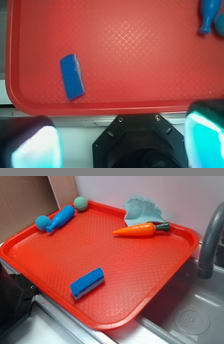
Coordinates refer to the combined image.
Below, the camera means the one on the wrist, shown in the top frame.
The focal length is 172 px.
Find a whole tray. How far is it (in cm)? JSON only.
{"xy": [122, 37], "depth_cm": 29.3}
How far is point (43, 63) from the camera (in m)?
0.284
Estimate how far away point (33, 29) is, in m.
0.288
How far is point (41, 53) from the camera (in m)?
0.285
